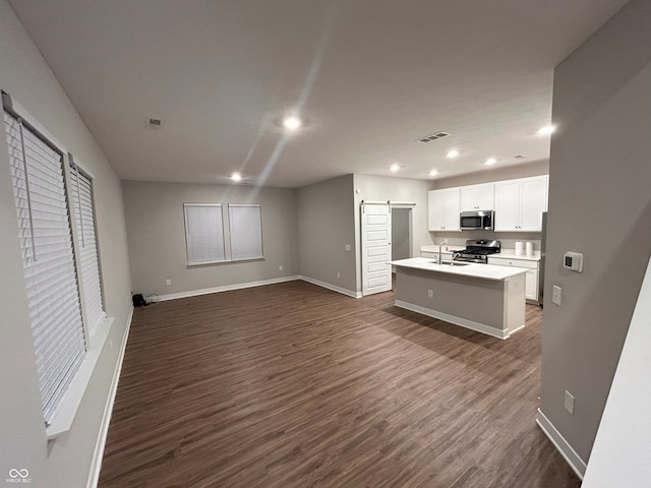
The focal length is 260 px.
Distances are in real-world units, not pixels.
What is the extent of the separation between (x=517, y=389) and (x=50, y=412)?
3.36 metres

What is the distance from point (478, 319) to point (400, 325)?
3.55 ft

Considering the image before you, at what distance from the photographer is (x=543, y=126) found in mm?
2992

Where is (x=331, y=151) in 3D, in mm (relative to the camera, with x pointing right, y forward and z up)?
(81, 3791, 1327)

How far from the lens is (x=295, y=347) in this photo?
136 inches

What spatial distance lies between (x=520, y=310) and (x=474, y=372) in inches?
63.9

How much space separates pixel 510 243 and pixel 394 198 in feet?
8.62

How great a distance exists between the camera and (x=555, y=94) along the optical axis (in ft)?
6.04

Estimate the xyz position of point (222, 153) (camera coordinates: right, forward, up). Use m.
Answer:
(-1.44, 3.67, 1.27)

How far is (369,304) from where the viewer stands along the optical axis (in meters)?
5.16

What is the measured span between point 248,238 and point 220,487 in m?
5.72

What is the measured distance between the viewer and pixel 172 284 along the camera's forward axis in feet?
19.8

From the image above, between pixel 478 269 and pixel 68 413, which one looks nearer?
pixel 68 413

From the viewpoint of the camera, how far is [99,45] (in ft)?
4.79

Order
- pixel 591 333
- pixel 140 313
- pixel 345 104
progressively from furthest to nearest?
1. pixel 140 313
2. pixel 345 104
3. pixel 591 333

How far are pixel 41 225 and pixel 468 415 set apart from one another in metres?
3.13

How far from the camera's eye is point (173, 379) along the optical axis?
282cm

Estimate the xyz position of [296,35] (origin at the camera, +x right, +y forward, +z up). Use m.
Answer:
(-0.16, 1.45, 1.16)

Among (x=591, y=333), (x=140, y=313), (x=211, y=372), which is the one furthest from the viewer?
(x=140, y=313)

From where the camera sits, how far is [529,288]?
482 cm

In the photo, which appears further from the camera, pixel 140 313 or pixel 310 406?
pixel 140 313

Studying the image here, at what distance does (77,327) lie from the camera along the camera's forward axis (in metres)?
1.77
